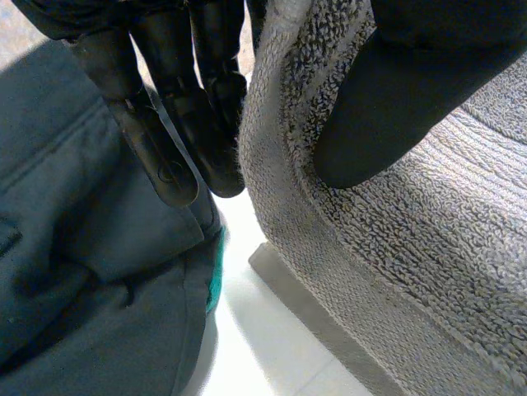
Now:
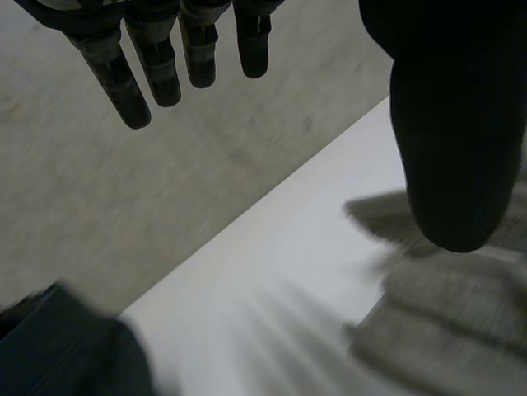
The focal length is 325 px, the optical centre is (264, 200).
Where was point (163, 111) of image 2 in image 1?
out of view
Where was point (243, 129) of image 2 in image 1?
out of view
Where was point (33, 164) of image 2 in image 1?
out of view
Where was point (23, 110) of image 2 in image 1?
out of view
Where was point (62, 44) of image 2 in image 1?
out of view
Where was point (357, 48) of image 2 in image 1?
out of view
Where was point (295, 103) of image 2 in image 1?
out of view
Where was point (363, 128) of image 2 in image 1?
out of view
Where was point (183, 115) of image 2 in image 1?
out of view
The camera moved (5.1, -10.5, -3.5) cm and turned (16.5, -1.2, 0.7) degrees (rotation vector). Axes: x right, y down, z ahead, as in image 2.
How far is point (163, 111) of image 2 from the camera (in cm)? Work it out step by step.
In image 1: out of view, so can't triangulate
Estimated depth ≈ 63.3 cm
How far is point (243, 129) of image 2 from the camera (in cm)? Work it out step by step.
In image 1: out of view, so can't triangulate
Estimated depth ≈ 70.0 cm
